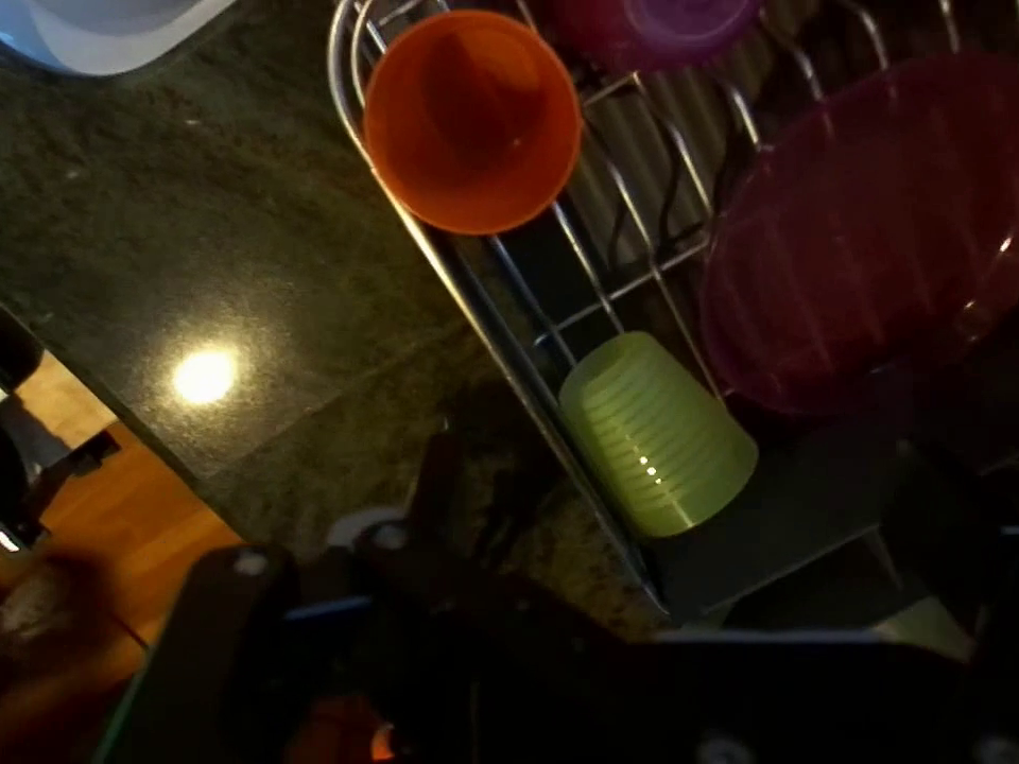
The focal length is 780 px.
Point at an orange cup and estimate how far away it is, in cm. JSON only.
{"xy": [472, 123], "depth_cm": 34.2}
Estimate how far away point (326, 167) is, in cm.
40.7
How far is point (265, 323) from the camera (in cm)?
44.2
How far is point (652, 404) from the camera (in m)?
0.36
